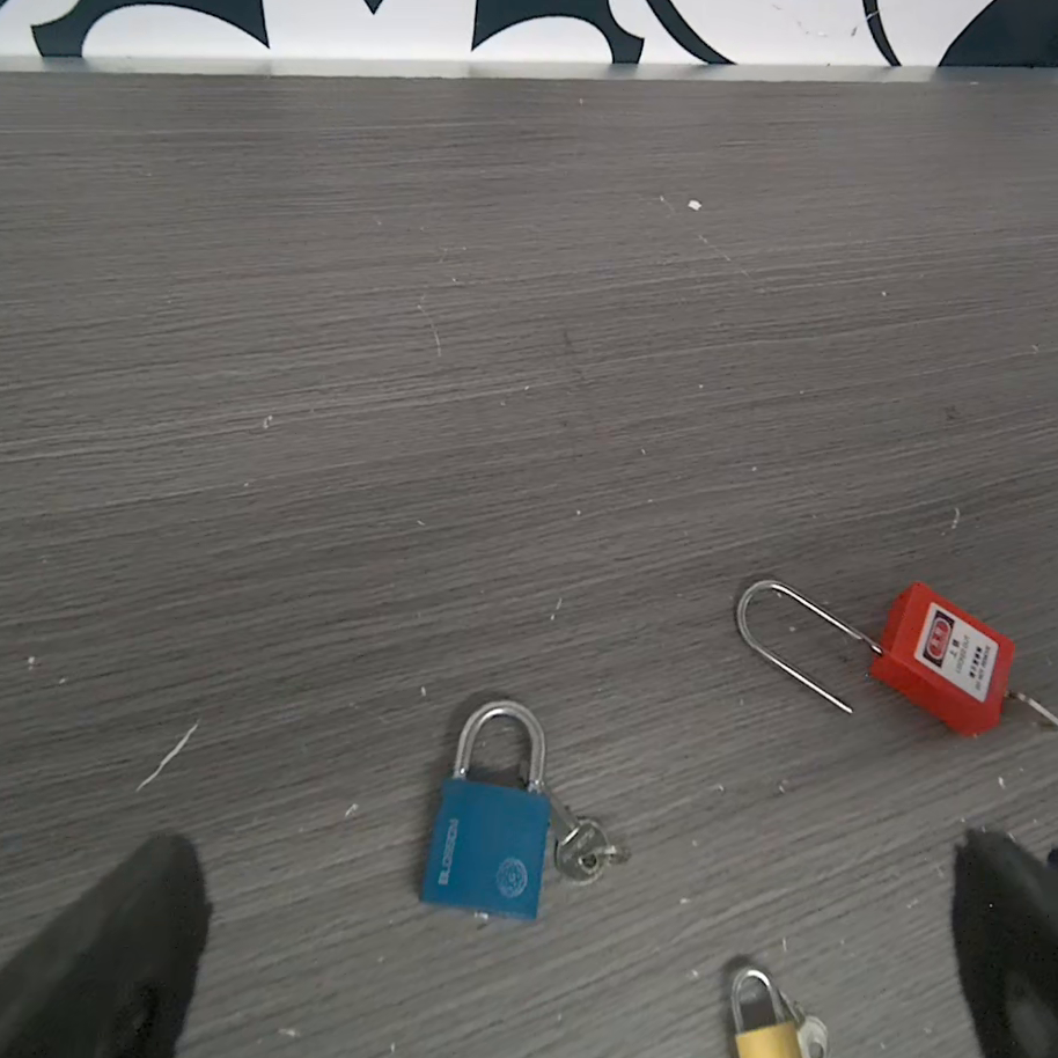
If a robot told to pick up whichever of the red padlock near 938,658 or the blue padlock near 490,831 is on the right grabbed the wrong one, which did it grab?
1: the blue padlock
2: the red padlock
1
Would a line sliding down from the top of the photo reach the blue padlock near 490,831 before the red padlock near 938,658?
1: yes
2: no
2
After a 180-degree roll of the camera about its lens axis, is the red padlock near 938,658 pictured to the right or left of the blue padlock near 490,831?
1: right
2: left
2
